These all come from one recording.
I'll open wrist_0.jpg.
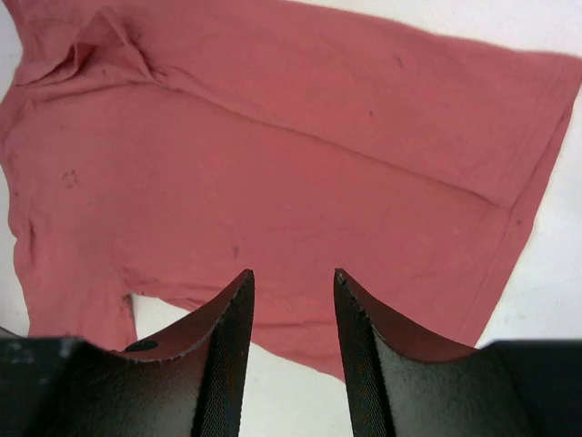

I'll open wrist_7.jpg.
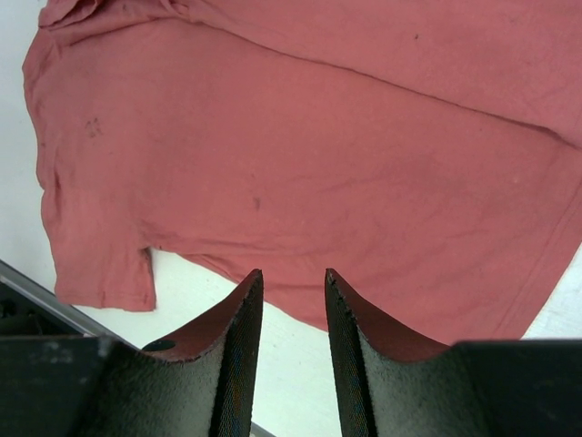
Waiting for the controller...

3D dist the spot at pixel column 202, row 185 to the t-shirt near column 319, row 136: 5.6 inches.
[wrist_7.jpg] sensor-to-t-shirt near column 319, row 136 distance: 13.3 inches.
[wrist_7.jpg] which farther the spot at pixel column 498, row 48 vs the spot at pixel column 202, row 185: The spot at pixel column 202, row 185.
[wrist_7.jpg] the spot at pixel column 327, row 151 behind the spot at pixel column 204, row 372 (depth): 11.1 inches.
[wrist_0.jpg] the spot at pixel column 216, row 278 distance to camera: 16.6 inches.
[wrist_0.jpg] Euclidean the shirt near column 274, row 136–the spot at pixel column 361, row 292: 11.4 inches.
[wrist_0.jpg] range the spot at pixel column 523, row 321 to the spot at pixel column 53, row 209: 22.4 inches.
